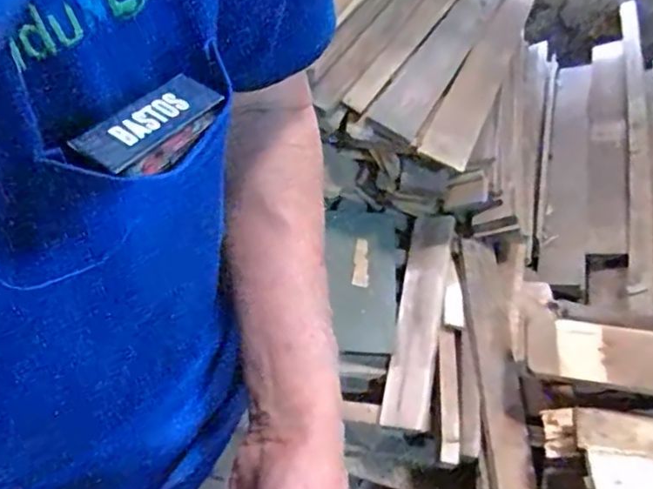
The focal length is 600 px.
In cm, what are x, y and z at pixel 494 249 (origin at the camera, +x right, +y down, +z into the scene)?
(35.2, 1.1, 128.3)

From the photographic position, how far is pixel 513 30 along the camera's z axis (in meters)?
1.688

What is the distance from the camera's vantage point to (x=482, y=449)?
106.0 cm

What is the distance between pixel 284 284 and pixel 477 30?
56.49 inches

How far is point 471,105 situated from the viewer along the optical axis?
1.283 m

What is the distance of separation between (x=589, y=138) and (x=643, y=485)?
3.665ft

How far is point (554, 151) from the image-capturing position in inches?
68.78

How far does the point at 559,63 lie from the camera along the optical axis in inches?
79.56

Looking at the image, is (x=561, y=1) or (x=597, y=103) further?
(x=561, y=1)

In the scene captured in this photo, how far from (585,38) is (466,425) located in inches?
58.17

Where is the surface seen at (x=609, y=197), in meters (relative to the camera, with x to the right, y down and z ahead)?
(0.711, -0.118, 1.557)

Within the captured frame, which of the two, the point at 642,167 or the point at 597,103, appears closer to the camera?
the point at 642,167

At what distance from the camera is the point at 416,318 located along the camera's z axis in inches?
47.61

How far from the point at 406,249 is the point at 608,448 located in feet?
1.791

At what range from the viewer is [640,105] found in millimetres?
1680

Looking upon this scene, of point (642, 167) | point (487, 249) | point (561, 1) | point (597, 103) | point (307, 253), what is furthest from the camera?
point (561, 1)

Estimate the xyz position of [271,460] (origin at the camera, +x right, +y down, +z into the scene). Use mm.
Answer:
(-28, 111, 301)

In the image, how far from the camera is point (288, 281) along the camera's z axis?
14.05 inches

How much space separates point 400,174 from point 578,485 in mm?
645

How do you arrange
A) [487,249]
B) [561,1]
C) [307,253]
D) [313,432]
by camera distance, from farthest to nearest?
[561,1] > [487,249] > [307,253] > [313,432]

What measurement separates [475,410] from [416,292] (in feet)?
0.873

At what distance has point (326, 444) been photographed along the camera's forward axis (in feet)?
0.989
